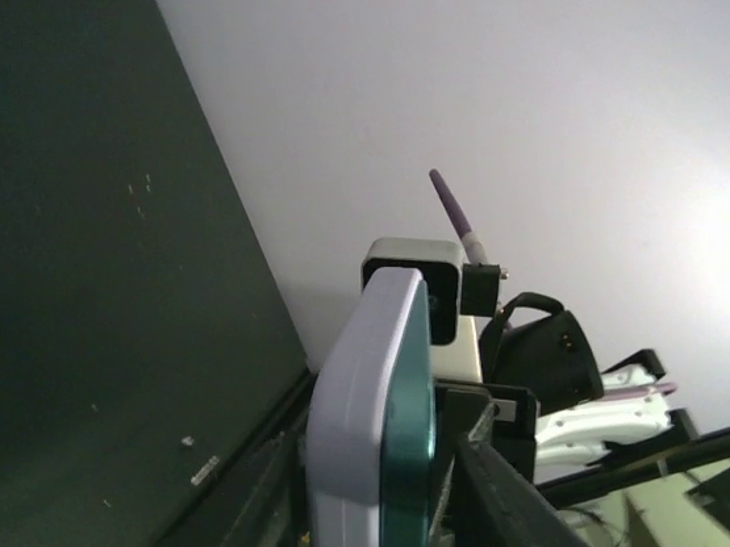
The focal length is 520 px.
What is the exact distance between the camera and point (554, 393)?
296mm

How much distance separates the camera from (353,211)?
2.540 ft

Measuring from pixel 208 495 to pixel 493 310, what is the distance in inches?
12.26

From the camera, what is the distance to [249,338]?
59.2 centimetres

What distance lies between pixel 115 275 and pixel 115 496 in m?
0.167

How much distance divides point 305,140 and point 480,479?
74.1cm

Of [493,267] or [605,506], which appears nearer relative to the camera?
[493,267]

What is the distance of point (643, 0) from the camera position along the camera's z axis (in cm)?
67.4

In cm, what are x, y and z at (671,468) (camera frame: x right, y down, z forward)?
(43.7, 27.8, 71.6)

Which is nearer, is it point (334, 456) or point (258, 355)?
point (334, 456)

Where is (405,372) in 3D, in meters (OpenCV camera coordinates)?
(0.008, 0.018, 0.096)

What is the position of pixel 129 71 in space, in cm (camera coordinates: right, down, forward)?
(-25.1, -21.5, 55.6)

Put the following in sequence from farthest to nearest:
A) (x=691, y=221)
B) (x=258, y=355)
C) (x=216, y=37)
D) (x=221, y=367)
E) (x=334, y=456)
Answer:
(x=216, y=37)
(x=691, y=221)
(x=258, y=355)
(x=221, y=367)
(x=334, y=456)

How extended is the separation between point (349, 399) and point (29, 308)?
0.309m

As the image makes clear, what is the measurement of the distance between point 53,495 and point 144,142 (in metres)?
0.357

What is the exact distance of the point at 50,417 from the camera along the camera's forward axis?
303mm

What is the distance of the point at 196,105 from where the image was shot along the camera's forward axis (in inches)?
27.56

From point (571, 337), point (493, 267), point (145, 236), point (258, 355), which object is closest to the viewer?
point (493, 267)

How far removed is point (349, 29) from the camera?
2.441ft

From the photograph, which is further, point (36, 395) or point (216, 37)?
point (216, 37)

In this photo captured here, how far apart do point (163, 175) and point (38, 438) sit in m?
0.320

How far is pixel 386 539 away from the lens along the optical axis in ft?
0.299

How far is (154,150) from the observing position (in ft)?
1.785
